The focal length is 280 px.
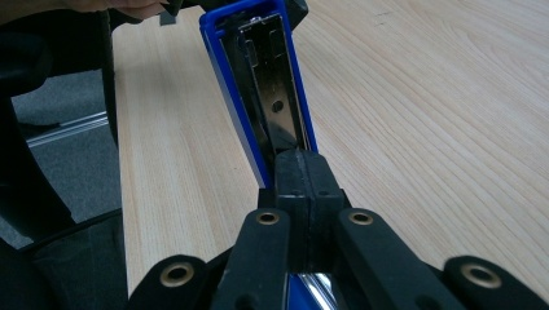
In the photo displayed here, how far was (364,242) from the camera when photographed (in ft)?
0.202

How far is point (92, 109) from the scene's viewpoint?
4.117 ft

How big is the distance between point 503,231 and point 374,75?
16.1 cm

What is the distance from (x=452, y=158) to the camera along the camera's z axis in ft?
0.646

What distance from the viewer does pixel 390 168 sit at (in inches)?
7.67

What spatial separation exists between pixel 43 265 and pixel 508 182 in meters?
0.380

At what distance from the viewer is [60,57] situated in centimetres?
121.5

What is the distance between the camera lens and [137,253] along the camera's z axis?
0.550 ft

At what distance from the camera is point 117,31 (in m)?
0.359

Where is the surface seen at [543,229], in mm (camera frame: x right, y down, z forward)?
(154, 43, 161)

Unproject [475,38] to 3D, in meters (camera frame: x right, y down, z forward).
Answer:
(0.211, -0.122, 0.291)

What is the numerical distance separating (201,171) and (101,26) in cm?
19.9

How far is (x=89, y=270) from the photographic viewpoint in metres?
0.238

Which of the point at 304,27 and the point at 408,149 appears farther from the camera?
the point at 304,27

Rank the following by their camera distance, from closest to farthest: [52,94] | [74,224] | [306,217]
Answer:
[306,217]
[74,224]
[52,94]

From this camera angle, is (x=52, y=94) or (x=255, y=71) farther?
(x=52, y=94)

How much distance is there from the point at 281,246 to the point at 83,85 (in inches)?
65.21

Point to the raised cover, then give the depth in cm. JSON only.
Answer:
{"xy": [240, 78], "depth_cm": 9.3}
